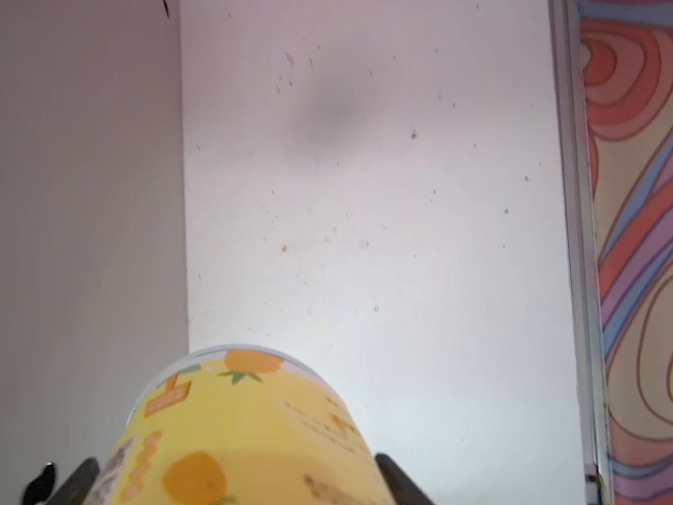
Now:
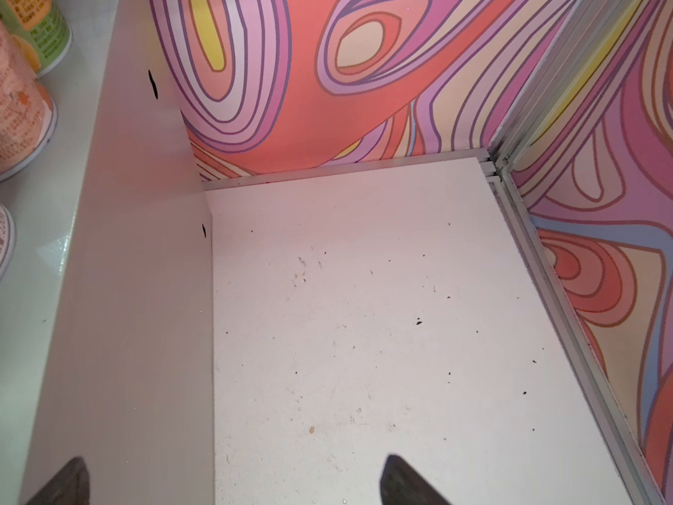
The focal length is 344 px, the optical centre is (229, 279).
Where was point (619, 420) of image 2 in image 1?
[588, 238]
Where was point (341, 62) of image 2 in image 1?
out of view
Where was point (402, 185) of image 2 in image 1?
out of view
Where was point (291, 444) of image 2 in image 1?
[262, 261]
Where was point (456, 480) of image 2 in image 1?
[417, 291]
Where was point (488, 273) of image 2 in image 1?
[506, 76]
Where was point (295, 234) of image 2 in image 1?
[283, 21]
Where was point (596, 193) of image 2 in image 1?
out of view
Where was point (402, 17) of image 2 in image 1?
out of view
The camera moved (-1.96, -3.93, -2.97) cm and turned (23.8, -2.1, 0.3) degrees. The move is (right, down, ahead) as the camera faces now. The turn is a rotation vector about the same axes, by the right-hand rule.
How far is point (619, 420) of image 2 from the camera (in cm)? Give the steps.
Match in image 1: (588, 238)
Lens distortion: small, but non-square pixels can throw off triangulation
Depth ≈ 40.9 cm
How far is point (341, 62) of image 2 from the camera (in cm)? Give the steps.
Match in image 1: out of view, so can't triangulate
Depth ≈ 47.9 cm
